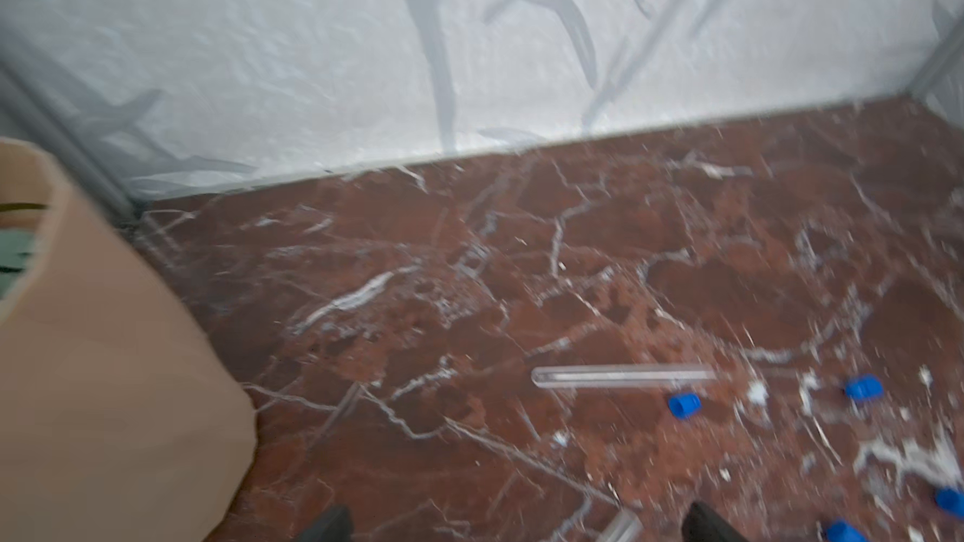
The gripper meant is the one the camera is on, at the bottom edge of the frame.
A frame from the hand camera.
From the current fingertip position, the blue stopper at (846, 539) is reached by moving 0.22m to the right, 0.15m down and 0.09m forward.
